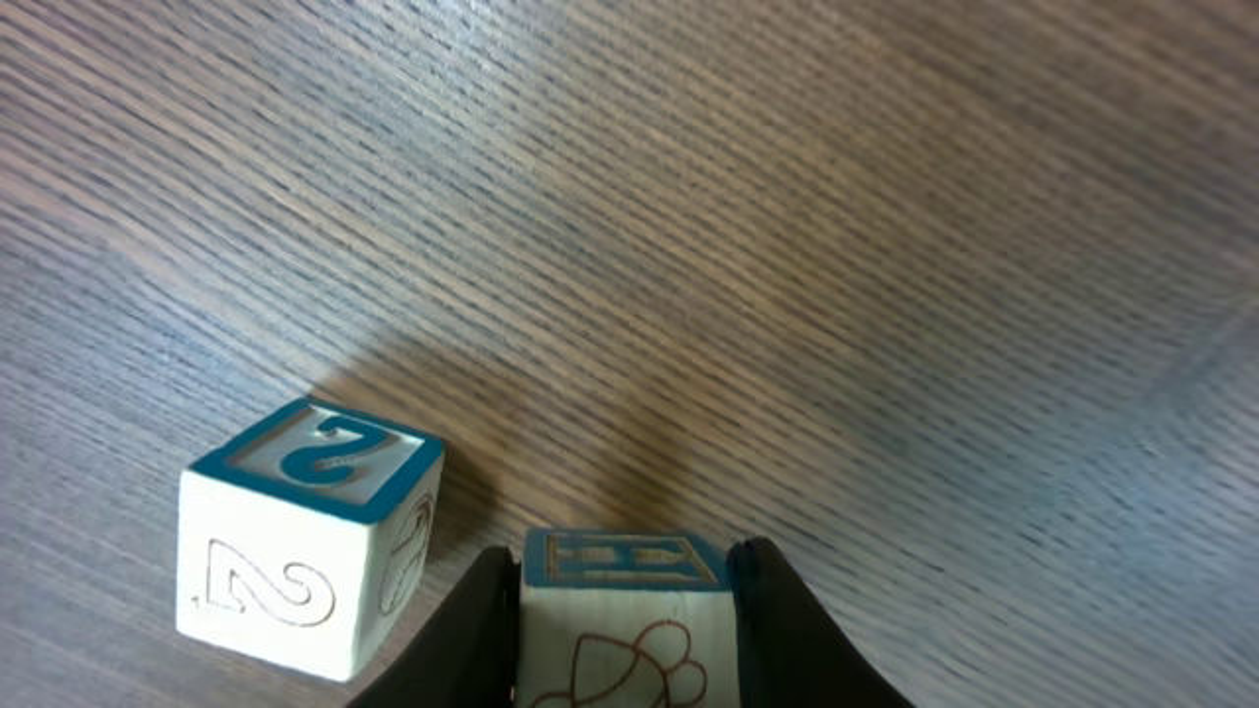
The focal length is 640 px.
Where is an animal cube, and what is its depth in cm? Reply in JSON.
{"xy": [307, 500], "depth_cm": 9.1}
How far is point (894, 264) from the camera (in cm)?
9.9
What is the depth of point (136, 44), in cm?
10.1
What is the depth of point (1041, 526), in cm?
11.0
